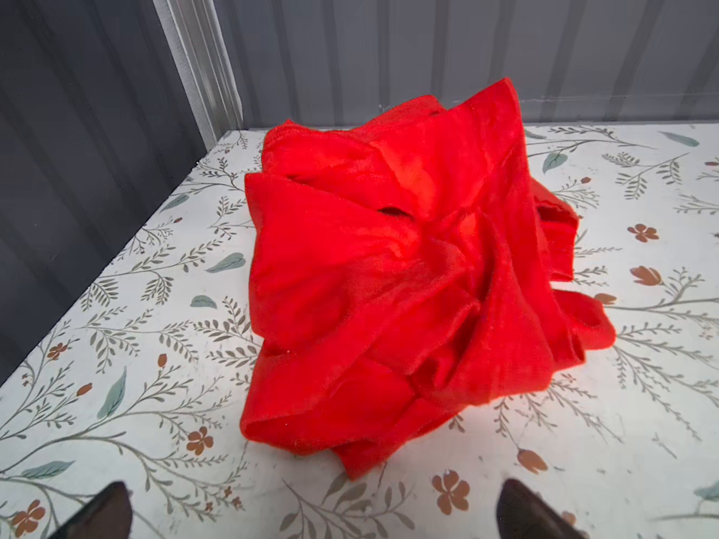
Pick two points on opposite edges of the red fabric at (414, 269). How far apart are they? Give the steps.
Real span ≈ 19.8 cm
Edge pixels: (252, 322), (577, 217)
Apparent span = √((577 - 252)² + (322 - 217)²) = 342 px
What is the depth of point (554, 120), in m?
0.39
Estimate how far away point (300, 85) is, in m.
0.45
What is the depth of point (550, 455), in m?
0.17
